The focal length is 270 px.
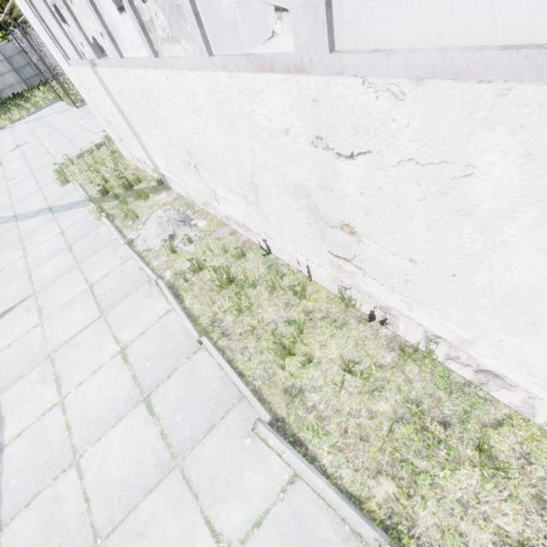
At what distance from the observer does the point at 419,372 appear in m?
3.02

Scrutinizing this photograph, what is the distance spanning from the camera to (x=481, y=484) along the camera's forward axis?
234 centimetres

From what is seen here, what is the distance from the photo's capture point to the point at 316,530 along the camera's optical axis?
8.01 feet

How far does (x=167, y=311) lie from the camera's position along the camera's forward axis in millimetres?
4527

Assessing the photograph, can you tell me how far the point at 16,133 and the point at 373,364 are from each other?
2391 cm

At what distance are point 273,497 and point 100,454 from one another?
223 cm

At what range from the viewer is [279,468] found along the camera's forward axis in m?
2.79

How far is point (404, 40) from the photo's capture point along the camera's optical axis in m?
5.72

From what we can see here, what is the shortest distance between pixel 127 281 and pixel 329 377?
4.17 meters

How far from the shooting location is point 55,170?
9.73m

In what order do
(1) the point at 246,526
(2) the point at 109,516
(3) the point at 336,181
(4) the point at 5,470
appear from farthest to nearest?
(4) the point at 5,470
(2) the point at 109,516
(1) the point at 246,526
(3) the point at 336,181

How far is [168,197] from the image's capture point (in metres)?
6.93

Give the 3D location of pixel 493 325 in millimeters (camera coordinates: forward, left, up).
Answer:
(2107, -1696, -398)

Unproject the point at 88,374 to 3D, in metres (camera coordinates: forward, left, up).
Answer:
(4.14, 2.80, -1.53)

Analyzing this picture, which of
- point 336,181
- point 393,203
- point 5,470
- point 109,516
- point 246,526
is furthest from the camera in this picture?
point 5,470

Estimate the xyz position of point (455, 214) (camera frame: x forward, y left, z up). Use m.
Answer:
(1.73, -1.15, 0.38)

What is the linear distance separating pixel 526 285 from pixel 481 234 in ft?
1.37

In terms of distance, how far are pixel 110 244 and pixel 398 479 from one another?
21.9 ft

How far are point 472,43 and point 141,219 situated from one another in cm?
675

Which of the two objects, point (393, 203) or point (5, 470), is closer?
point (393, 203)

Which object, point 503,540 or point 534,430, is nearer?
point 503,540

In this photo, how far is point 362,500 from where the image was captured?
8.16 ft

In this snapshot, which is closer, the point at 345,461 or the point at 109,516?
the point at 345,461
